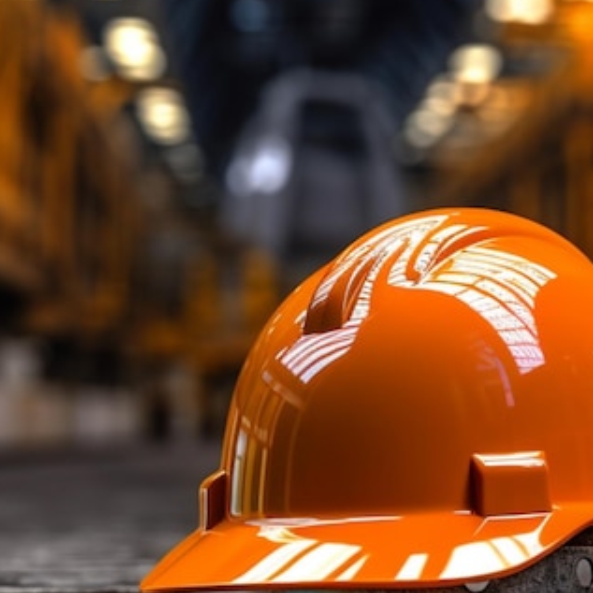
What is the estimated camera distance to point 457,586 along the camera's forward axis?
1.73 meters

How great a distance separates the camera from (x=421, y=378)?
69.4 inches

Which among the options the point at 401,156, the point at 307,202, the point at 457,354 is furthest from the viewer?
the point at 401,156

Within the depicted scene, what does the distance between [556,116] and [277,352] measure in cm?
1506

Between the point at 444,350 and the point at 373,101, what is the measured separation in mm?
16449

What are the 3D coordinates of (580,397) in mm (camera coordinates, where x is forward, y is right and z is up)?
(1795, 330, -117)

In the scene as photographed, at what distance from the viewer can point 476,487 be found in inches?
68.5

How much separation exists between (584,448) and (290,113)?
52.4ft

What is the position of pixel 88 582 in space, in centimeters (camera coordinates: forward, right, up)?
(235, -31, -43)

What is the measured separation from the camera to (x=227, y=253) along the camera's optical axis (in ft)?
51.7

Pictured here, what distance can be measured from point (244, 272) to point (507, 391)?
13.8m

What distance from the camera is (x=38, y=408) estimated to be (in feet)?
49.4

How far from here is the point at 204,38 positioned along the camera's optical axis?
2825cm

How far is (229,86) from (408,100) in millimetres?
4631

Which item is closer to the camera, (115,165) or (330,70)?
(115,165)

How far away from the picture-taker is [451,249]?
188cm

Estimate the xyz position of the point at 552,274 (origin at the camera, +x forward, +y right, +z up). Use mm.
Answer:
(1859, 308, 27)

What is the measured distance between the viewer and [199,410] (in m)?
20.7

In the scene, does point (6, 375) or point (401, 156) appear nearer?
point (6, 375)

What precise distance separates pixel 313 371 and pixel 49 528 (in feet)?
7.31

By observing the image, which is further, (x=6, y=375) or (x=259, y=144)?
(x=259, y=144)

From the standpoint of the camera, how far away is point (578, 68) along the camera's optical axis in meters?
15.6

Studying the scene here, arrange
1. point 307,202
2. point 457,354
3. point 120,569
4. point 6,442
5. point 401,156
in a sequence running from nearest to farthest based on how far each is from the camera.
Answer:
point 457,354, point 120,569, point 6,442, point 307,202, point 401,156
